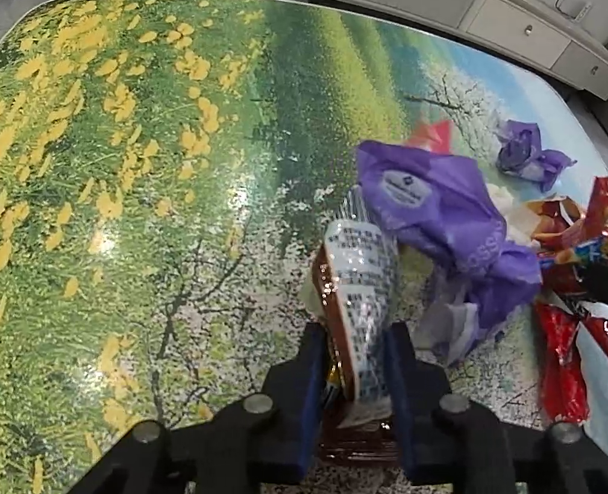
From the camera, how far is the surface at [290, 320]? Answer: About 0.143 metres.
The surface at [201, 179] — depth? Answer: 0.167 metres.
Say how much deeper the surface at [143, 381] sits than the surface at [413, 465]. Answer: 0.054 metres, approximately.
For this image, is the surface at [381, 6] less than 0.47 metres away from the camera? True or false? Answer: false
